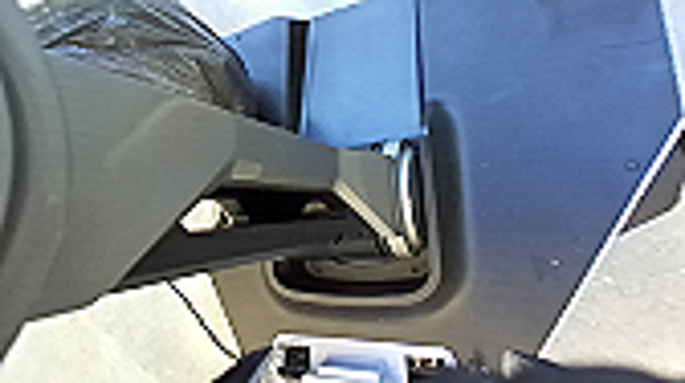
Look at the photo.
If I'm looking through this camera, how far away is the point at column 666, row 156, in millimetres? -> 321 millimetres
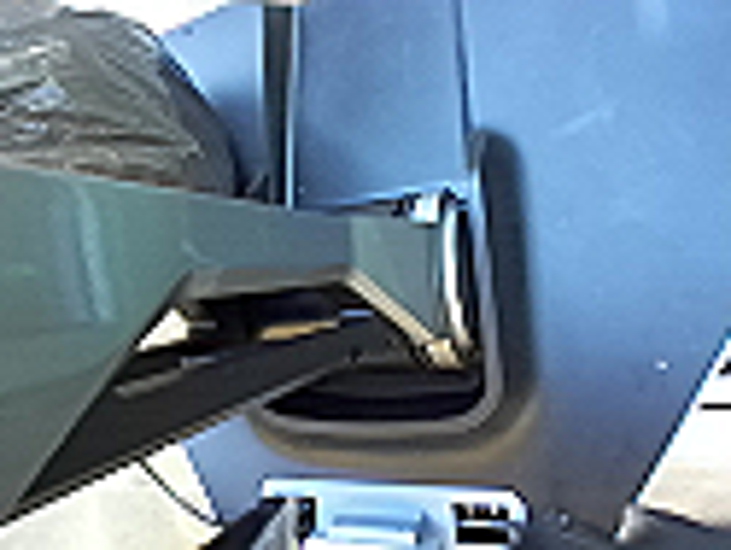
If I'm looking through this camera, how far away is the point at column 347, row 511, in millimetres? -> 402 millimetres
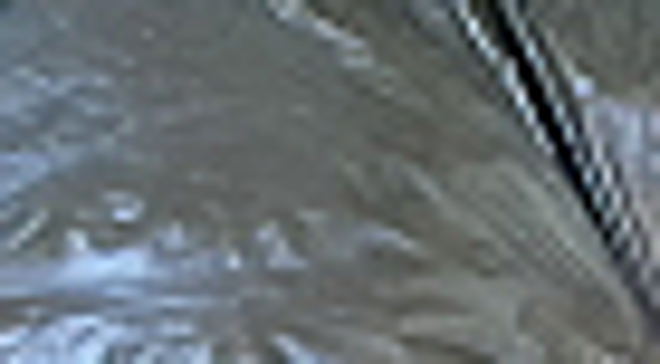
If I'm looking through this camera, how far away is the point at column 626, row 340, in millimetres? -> 122 millimetres
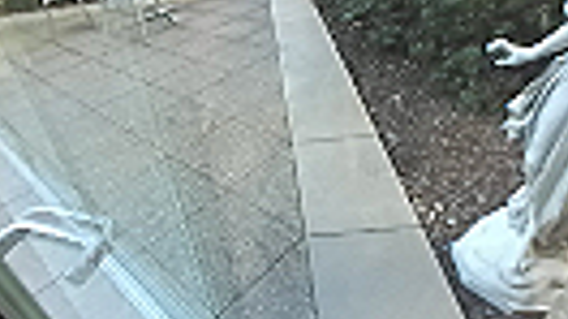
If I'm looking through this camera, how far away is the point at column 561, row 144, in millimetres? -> 938 millimetres
